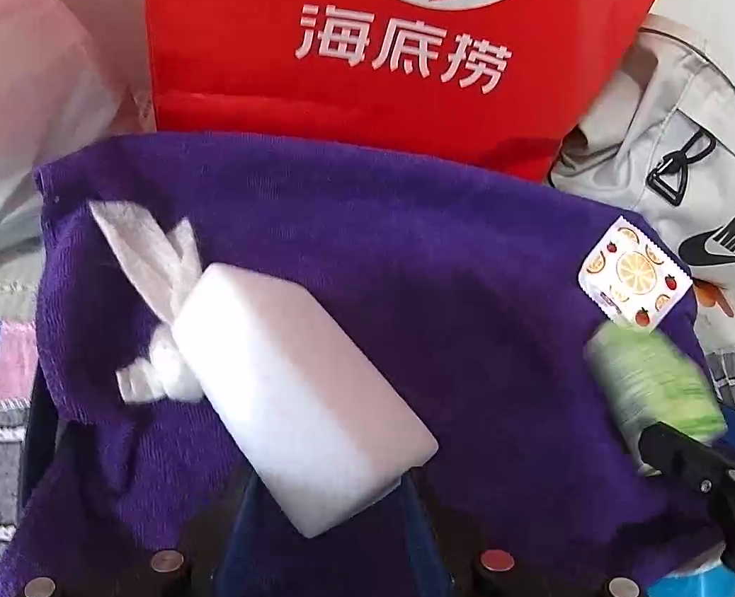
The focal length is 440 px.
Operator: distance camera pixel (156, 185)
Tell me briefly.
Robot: The range from the camera to pixel (156, 185) is 17.5 cm.
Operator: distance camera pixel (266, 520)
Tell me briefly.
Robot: The range from the camera to pixel (266, 520) is 12.7 cm.
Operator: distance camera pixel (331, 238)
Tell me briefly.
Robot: The range from the camera to pixel (331, 238) is 20.6 cm.
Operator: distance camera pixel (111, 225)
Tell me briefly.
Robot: The range from the camera to pixel (111, 225) is 14.8 cm.
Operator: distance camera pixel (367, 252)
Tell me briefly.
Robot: The range from the camera to pixel (367, 252) is 20.8 cm.
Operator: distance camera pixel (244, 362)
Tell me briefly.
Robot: The range from the camera to pixel (244, 362) is 11.2 cm.
